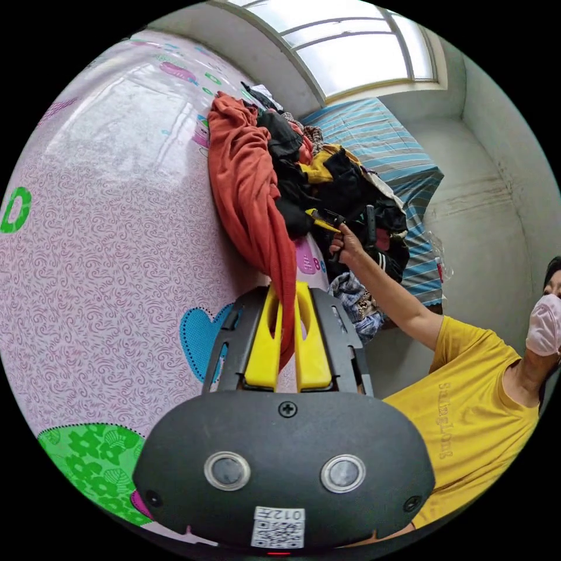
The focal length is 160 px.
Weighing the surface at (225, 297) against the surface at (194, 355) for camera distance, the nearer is the surface at (194, 355).
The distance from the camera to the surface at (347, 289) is 72 centimetres.
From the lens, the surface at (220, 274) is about 21 centimetres away.
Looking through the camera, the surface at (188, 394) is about 12 centimetres away.
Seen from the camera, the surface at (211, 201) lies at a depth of 23 centimetres.
